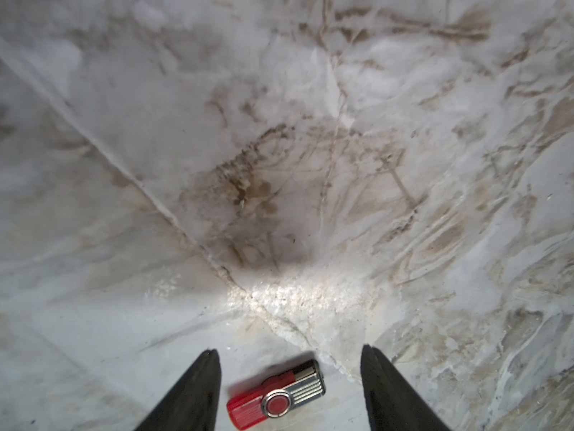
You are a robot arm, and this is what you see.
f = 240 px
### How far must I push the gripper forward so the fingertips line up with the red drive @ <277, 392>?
16 mm

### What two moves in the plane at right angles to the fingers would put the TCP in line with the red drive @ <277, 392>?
left by 8 mm / down by 48 mm

